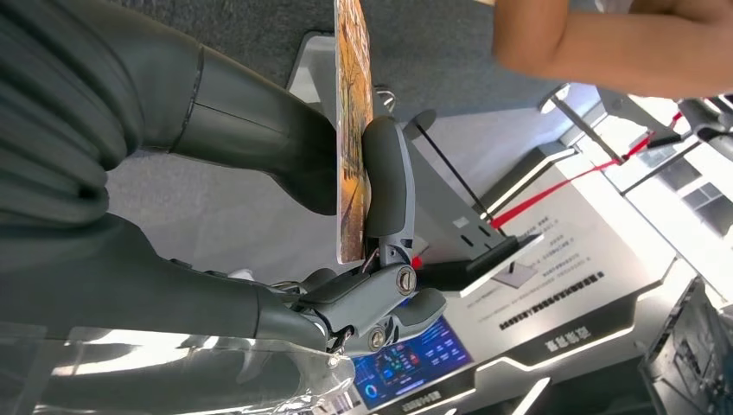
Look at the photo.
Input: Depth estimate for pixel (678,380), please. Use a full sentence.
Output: The camera is separated from pixel (678,380) by 2339mm.
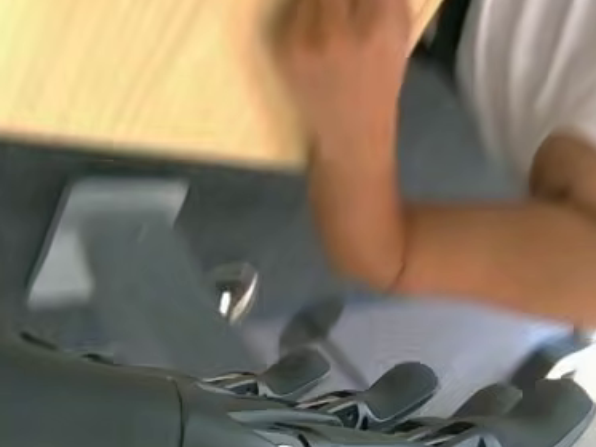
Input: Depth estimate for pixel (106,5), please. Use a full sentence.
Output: The camera is separated from pixel (106,5) by 392mm.
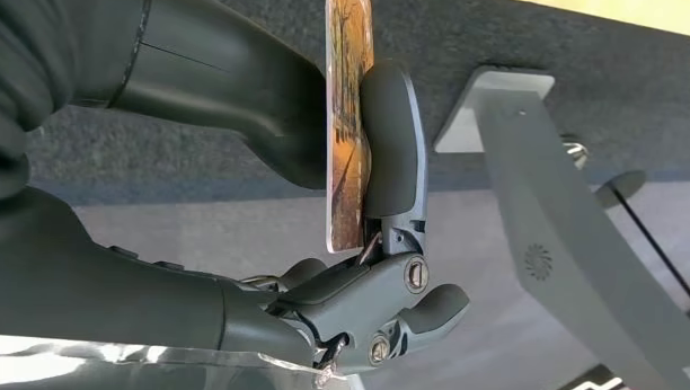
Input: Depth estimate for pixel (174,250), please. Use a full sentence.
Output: The camera is separated from pixel (174,250) by 1557mm.
